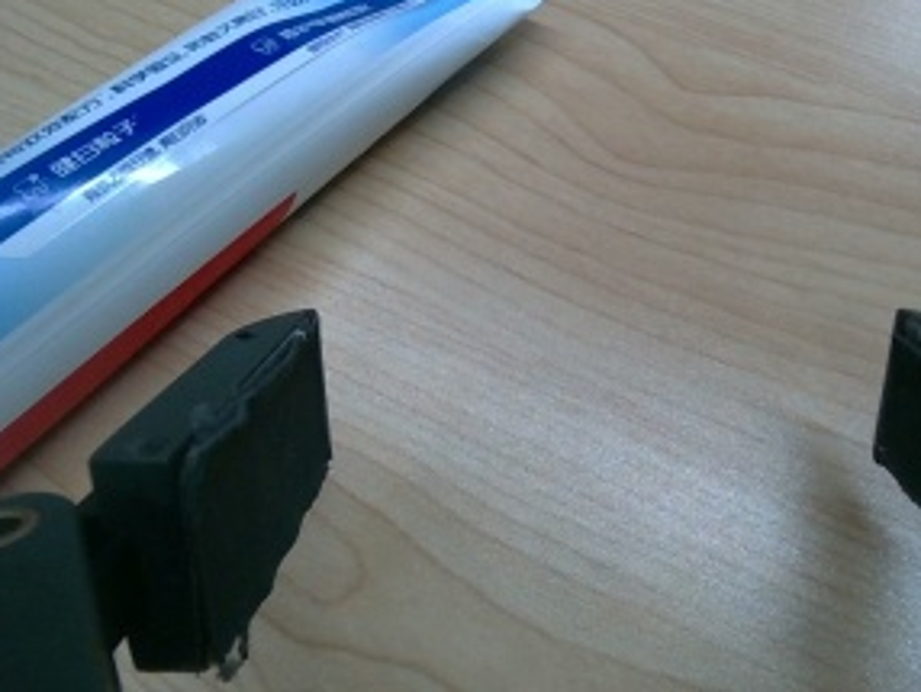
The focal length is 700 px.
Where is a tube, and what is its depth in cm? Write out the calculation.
Location: (162, 146)
Edge pixels: (57, 114), (205, 288)
Apparent size = sqrt((205 - 57)^2 + (288 - 114)^2) = 228 px
Actual size ≈ 3.8 cm
Distance from the camera = focal length * actual size / apparent size = 700 * 3.8 / 228 = 11.7 cm
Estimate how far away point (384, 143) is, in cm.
15.4
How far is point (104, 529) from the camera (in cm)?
6.2
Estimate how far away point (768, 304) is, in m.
0.129
